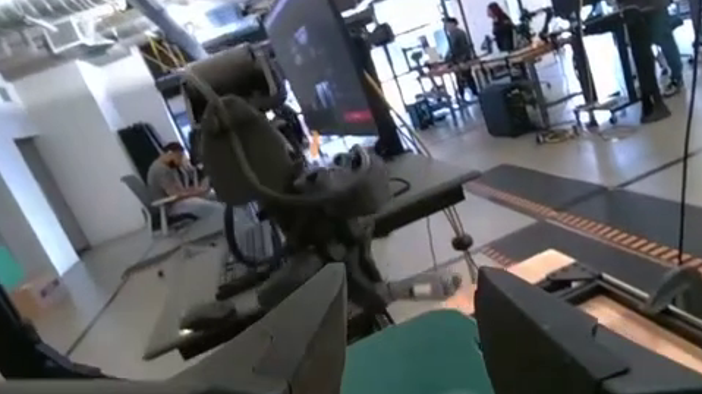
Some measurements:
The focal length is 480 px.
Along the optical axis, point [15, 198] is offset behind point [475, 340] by 15.3 feet.
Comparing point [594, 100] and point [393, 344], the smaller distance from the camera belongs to point [393, 344].
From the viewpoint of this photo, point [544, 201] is 10.9 feet away.
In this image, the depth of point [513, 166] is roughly 14.0 feet.
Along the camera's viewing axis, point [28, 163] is 17.9 feet out.
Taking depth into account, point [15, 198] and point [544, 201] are 17.5 feet apart.
